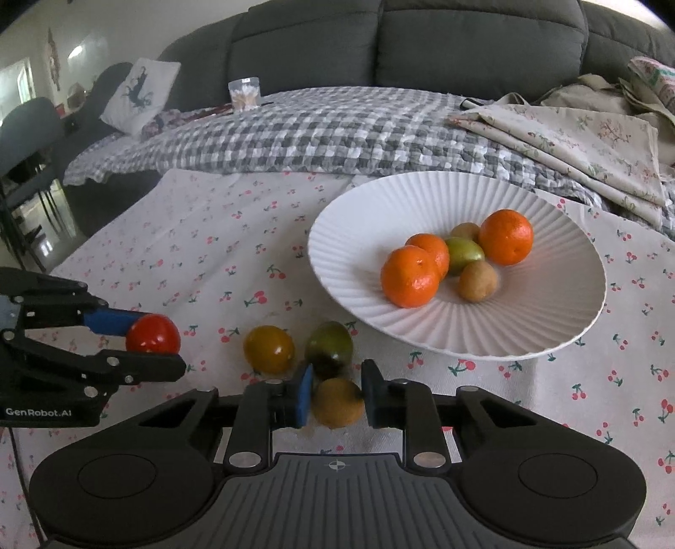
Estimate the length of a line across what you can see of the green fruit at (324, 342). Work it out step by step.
Physical size ≈ 2.8 cm
Endpoints: (316, 328), (341, 369)
Size in the image = √((341 − 316)² + (369 − 328)²) = 48 px
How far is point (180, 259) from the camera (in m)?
0.297
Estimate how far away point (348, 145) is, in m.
0.374
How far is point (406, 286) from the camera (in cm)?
16.8
